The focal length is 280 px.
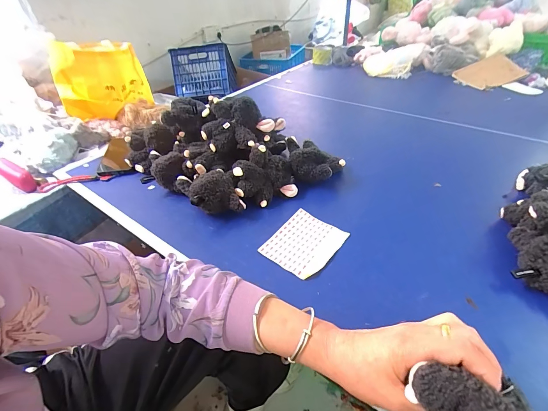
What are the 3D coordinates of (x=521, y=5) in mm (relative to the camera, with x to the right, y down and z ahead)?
(1028, -829, 1149)

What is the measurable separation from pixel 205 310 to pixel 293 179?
308 millimetres

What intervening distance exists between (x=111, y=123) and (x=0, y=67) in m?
0.35

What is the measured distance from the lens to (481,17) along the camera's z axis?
114.7 cm

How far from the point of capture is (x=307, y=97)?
937mm

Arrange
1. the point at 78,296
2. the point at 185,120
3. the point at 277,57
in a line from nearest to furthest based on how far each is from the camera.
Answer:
the point at 78,296 < the point at 185,120 < the point at 277,57

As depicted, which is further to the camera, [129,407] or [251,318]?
[129,407]

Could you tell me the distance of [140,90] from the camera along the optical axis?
821 mm

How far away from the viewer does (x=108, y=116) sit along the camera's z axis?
782 millimetres

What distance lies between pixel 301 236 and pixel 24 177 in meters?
0.62

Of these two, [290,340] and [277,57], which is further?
[277,57]

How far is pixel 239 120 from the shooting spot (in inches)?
21.57

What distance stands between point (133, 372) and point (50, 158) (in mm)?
530

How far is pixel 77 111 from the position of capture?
30.02 inches

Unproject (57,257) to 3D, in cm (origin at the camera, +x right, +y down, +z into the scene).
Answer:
(-19.0, 4.6, 24.4)

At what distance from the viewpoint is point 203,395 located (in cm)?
76.0

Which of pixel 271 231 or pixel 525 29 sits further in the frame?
pixel 525 29

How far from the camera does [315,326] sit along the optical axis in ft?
0.96

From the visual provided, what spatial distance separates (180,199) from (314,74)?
2.929ft

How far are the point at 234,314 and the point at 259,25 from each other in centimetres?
231.3

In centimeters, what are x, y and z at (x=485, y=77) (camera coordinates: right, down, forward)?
(76.4, -46.2, 100.2)

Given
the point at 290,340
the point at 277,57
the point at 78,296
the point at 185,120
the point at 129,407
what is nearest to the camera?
the point at 78,296

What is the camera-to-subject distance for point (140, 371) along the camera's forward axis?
0.41 m
